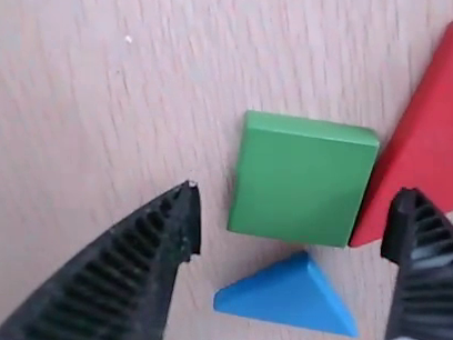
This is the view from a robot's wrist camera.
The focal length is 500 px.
The green square — how wide is it in reality? No need to be exact. roughly 0.04 m
Taking depth into account, what's the distance between the small blue triangle seen at (290, 296) and the green square seen at (303, 178)? No need to be exact. roughly 0.04 m
